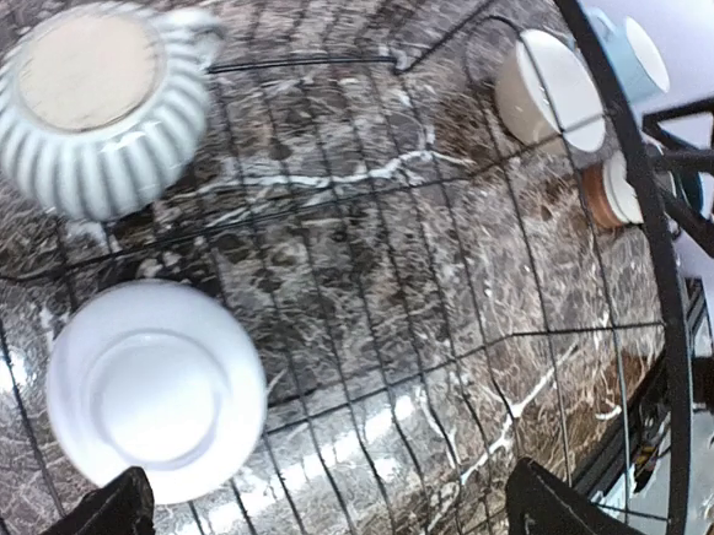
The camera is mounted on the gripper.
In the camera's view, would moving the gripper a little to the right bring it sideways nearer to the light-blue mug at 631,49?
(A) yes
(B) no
(A) yes
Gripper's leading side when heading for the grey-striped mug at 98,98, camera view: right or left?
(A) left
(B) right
(A) left
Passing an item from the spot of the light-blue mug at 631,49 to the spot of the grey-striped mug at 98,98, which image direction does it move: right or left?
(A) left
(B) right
(A) left
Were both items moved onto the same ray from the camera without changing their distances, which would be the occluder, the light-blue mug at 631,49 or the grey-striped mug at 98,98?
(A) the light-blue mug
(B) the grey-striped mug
(B) the grey-striped mug
